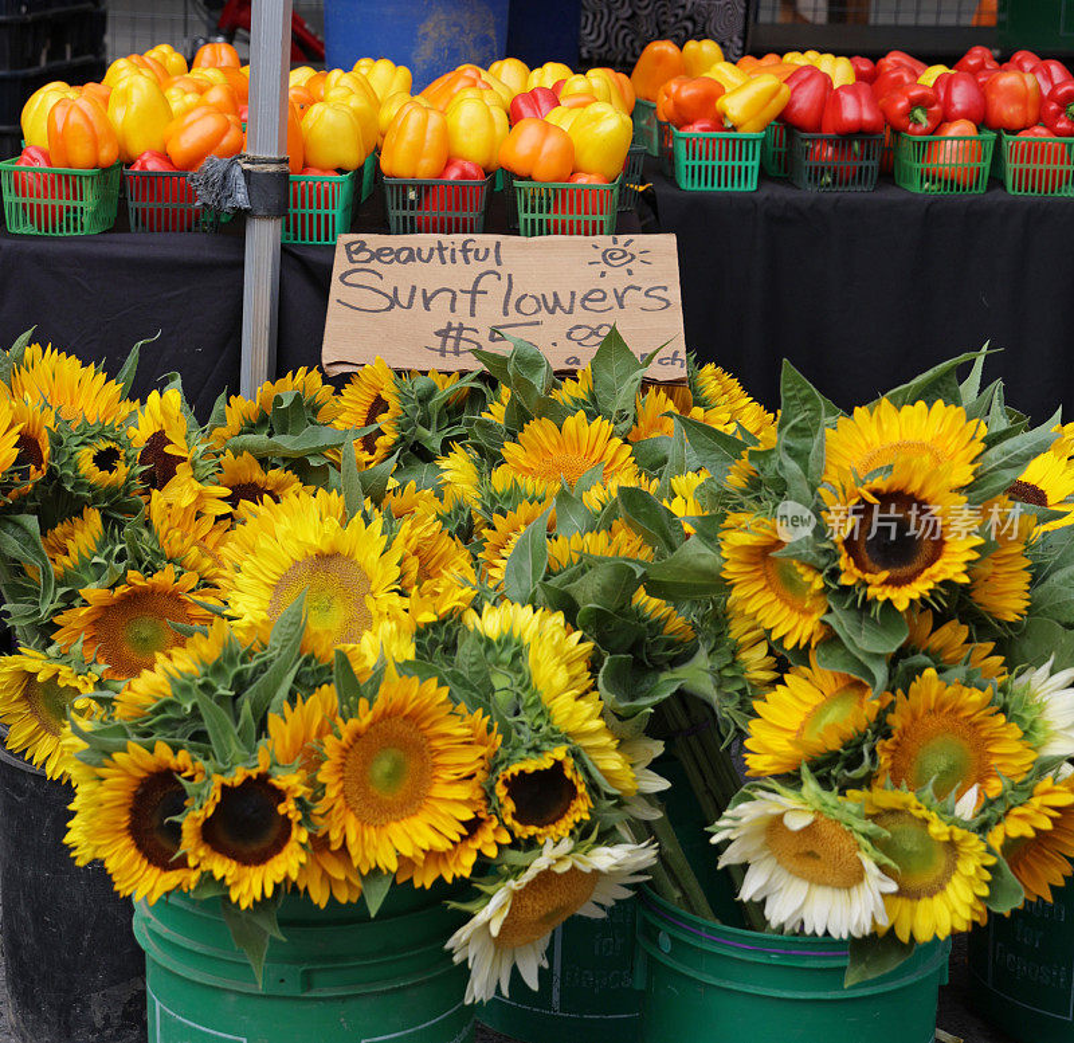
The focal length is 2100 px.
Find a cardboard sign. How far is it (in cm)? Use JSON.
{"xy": [501, 294], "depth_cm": 246.1}
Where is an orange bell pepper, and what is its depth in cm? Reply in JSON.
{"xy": [202, 137], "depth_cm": 260.1}
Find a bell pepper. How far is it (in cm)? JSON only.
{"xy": [138, 116], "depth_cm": 262.2}
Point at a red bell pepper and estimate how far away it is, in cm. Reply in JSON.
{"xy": [807, 98], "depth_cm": 292.0}
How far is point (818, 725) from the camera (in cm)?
172.9
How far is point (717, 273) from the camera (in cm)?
291.0
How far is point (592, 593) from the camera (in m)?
1.799
